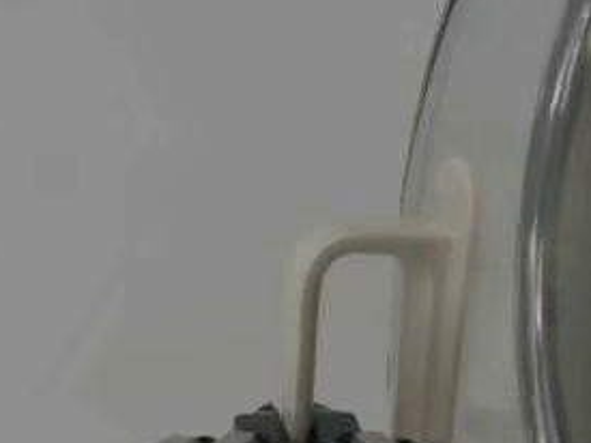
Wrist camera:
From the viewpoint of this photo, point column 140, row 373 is 0.496 metres away.
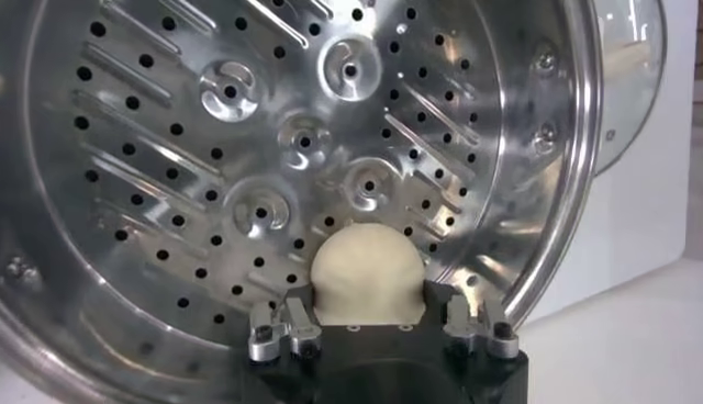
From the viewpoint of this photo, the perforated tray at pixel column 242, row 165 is 0.219 metres away.
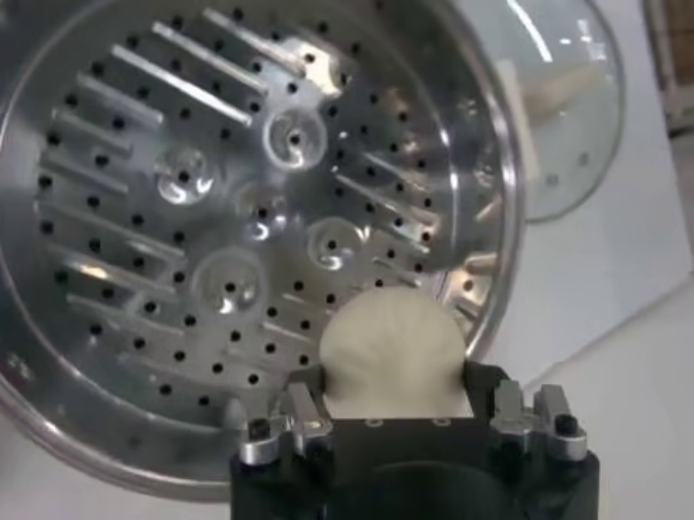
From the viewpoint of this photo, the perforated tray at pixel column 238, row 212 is 0.301 metres away.
